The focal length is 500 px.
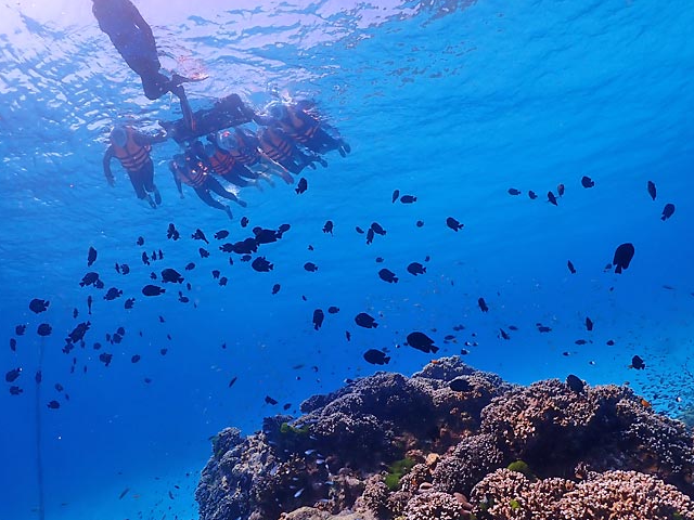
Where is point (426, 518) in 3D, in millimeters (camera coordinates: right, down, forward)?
(770, 2539, 5044)

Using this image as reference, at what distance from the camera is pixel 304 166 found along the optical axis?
1805cm

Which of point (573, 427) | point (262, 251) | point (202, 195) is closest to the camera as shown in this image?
point (573, 427)

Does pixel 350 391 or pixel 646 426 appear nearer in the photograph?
pixel 646 426

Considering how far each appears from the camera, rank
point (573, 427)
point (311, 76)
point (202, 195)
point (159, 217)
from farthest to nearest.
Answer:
point (159, 217)
point (311, 76)
point (202, 195)
point (573, 427)

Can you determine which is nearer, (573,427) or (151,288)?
(573,427)

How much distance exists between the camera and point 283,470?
8804mm

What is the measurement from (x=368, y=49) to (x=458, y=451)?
16.3 m

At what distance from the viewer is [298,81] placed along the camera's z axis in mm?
19919

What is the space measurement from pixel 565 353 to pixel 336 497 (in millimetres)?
6463

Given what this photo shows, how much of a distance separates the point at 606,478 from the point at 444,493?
1.58 meters

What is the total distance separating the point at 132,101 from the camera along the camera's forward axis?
18214 millimetres

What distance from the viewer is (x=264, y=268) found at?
11.7m

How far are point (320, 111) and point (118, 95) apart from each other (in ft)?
27.9

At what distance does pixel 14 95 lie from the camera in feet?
57.1

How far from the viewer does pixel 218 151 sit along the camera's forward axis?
14767 millimetres

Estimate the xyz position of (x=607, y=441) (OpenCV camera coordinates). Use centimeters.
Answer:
(308, 216, 624)

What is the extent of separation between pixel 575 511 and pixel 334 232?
3512 cm

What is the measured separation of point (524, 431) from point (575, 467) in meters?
0.66

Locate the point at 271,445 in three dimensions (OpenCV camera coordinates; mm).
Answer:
(-1419, 3449, 9322)

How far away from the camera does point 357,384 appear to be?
1154 cm

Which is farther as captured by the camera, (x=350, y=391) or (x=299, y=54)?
(x=299, y=54)

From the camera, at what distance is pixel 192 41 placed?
1647cm
